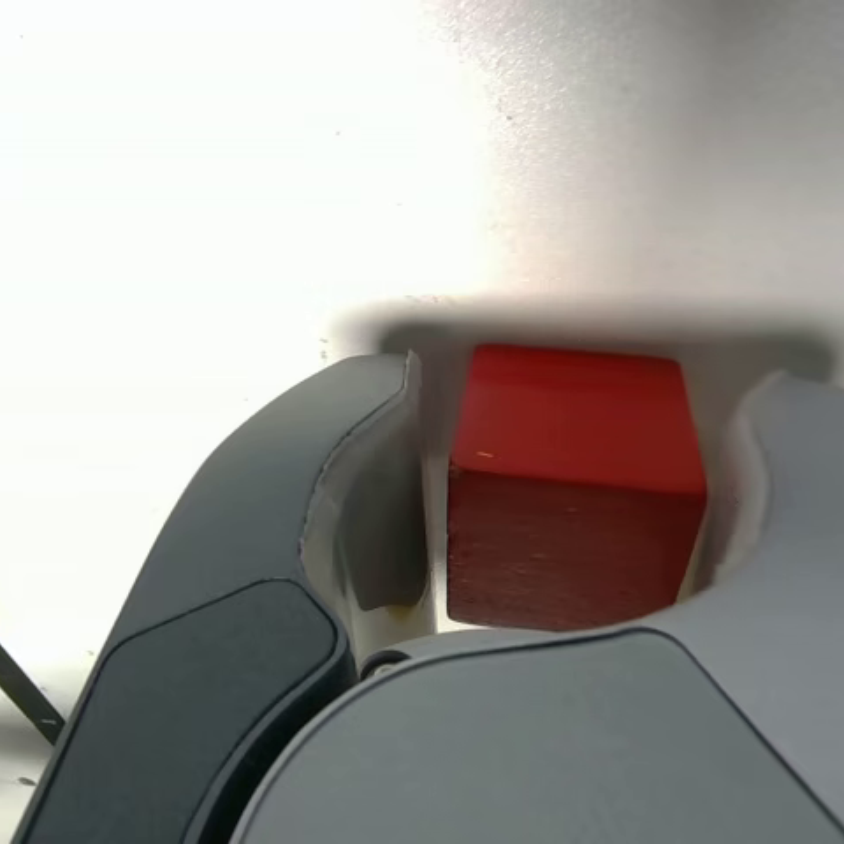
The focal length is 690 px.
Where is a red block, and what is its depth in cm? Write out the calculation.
Position in the image: (575, 475)
Edges: (448, 481), (704, 500)
Size in the image = √((704 - 448)² + (500 - 481)²) = 257 px
Actual size ≈ 4.0 cm
Depth = focal length × actual size / size in the image = 690 × 4.0 / 257 = 10.7 cm
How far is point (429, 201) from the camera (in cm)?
12.4
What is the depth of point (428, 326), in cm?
14.0
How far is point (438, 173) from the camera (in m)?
0.121
